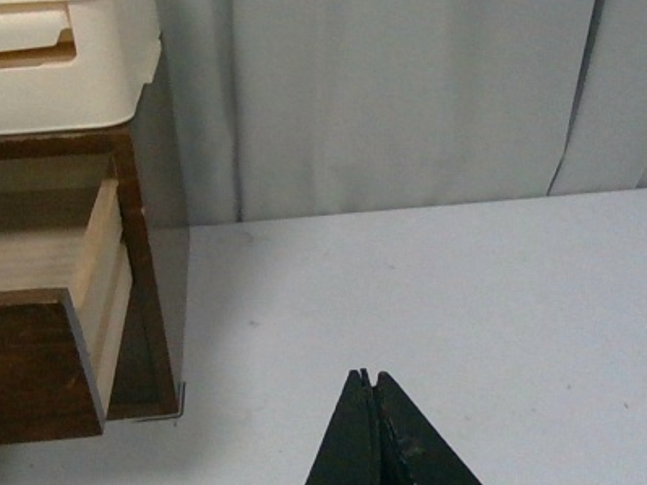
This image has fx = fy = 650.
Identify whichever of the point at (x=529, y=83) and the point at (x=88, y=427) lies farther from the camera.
the point at (x=529, y=83)
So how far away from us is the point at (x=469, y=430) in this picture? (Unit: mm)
455 millimetres
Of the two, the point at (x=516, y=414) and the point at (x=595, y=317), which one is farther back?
the point at (x=595, y=317)
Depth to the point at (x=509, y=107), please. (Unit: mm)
654 millimetres
